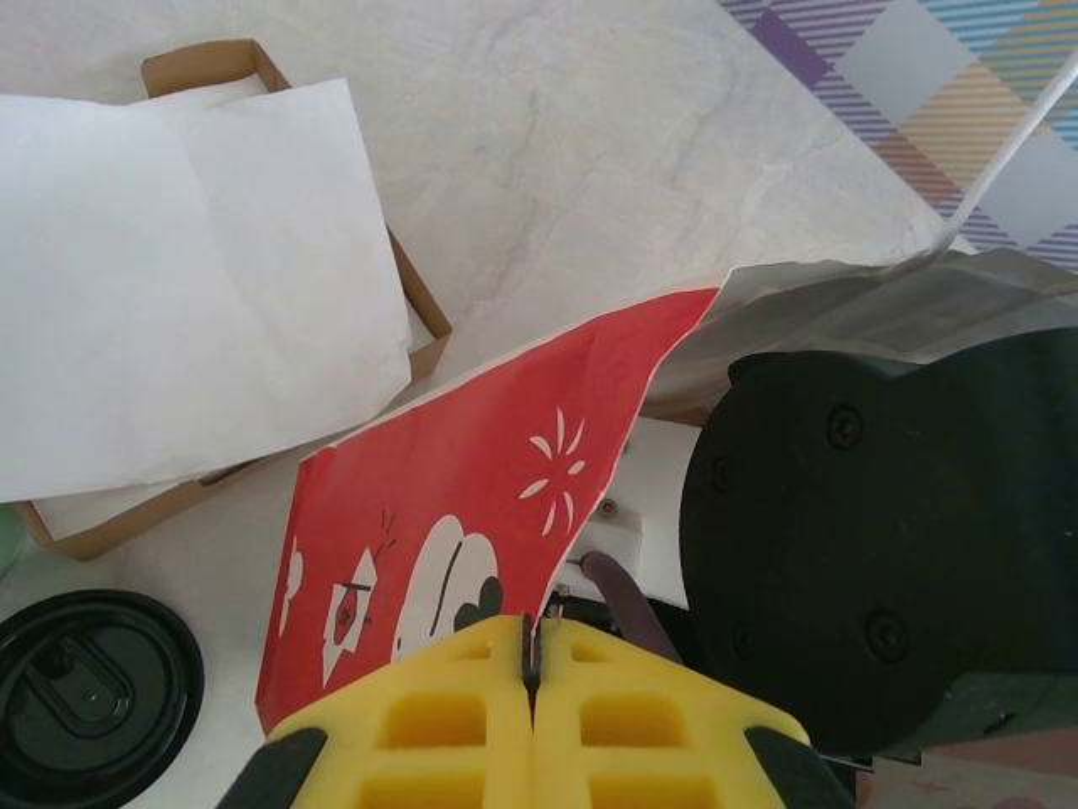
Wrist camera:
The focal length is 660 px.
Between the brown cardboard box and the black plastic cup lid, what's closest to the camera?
the black plastic cup lid
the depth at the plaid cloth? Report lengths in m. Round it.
0.61 metres
